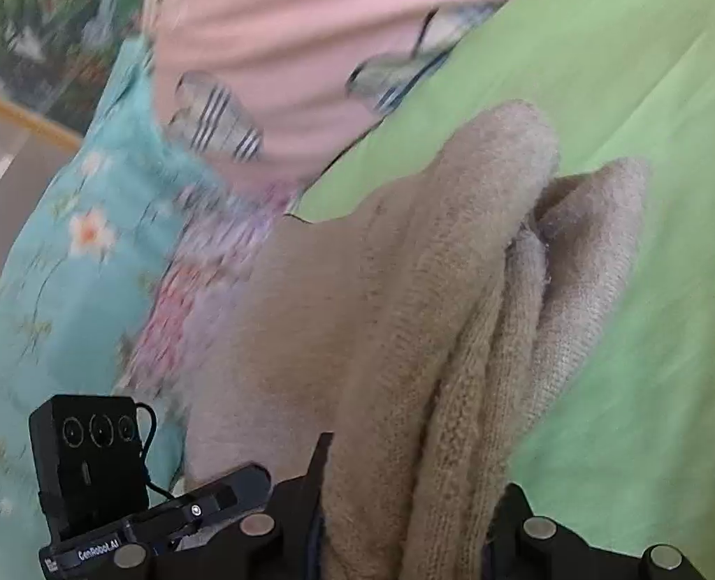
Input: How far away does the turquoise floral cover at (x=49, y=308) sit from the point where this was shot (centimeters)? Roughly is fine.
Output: 60 cm
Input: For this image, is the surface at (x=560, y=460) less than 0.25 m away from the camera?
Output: Yes
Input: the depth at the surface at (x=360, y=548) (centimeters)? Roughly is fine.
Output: 8 cm
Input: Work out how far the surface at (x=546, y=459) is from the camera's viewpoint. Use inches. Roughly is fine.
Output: 7 in
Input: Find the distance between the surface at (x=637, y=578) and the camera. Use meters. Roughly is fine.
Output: 0.06 m
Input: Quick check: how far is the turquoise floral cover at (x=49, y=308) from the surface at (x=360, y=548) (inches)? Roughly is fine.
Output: 29 in
